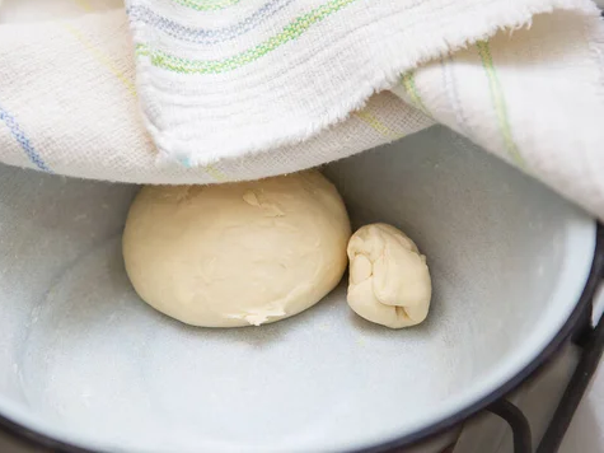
What size is the large round dough at pixel x=237, y=247 along its longest edge, in centimetres? Tell me briefly.
Answer: It measures roughly 12.0 centimeters.
